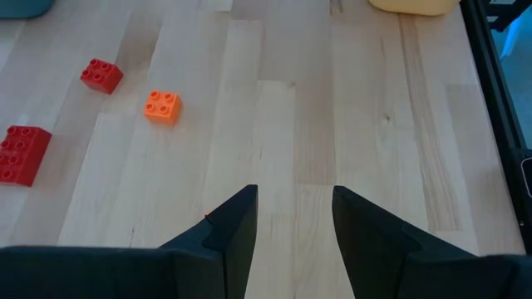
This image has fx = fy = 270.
forward distance from the jaw tips along the approach axis to the orange block (metres): 0.21
the orange block left-right relation to gripper: left
